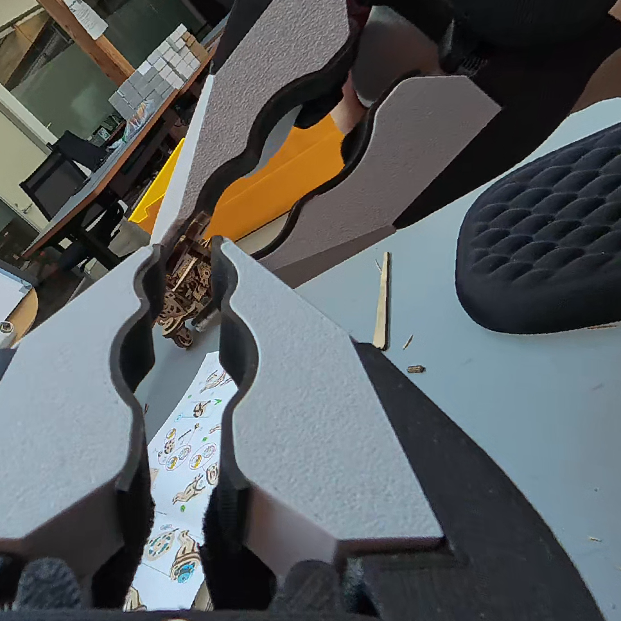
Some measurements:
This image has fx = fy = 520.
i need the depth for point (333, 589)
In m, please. 0.061 m.
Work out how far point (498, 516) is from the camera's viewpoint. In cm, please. 7.4 cm.
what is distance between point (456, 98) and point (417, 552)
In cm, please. 12.0 cm.
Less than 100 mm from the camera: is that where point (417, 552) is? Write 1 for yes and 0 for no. 1
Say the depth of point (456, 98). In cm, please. 14.9 cm.
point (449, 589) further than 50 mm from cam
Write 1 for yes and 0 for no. 1
